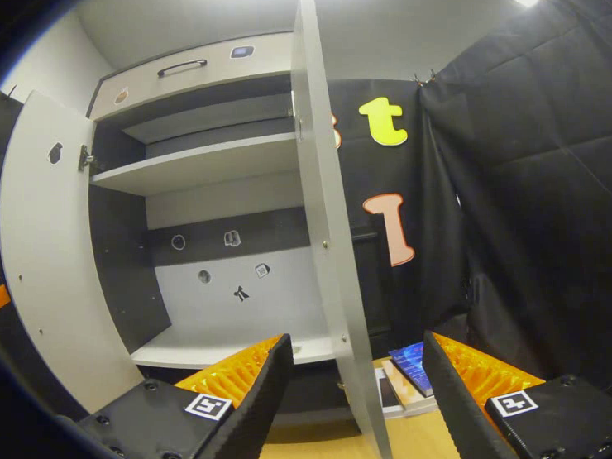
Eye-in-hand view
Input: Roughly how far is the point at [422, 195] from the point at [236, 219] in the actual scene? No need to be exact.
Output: 29 in.
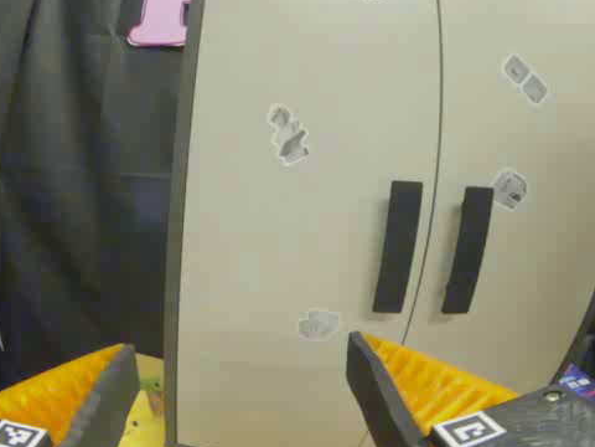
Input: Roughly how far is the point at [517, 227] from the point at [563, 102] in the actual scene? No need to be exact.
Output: 7 in.
